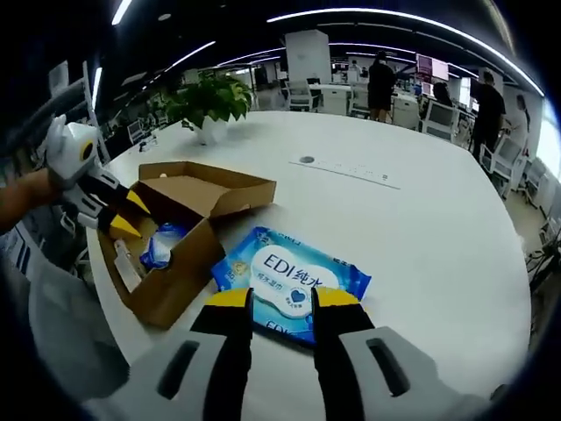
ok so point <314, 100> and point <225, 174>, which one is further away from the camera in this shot point <314, 100>
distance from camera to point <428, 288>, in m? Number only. 0.182
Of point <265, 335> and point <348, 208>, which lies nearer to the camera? point <265, 335>
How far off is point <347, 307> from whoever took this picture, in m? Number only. 0.070
